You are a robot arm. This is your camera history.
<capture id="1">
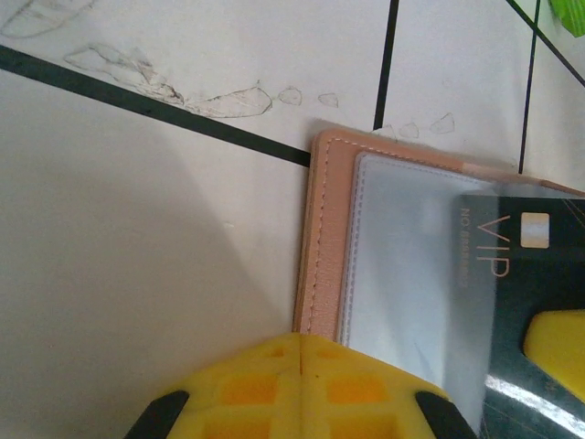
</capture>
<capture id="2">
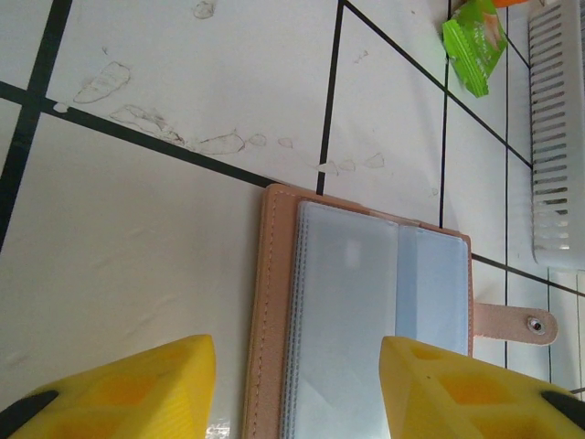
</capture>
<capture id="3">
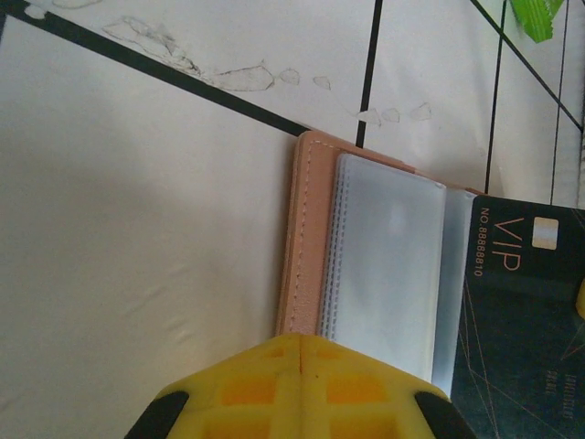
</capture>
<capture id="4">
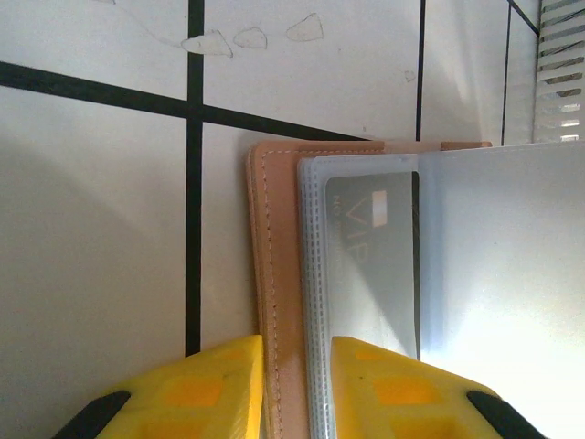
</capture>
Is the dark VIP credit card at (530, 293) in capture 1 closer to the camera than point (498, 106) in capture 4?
yes
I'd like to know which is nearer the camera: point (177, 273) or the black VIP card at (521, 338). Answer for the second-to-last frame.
point (177, 273)
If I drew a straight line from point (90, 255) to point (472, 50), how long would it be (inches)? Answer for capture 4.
7.5
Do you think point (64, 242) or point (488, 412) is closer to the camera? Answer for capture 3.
point (64, 242)
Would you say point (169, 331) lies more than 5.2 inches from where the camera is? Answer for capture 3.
no
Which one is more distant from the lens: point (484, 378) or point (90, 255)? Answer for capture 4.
point (484, 378)
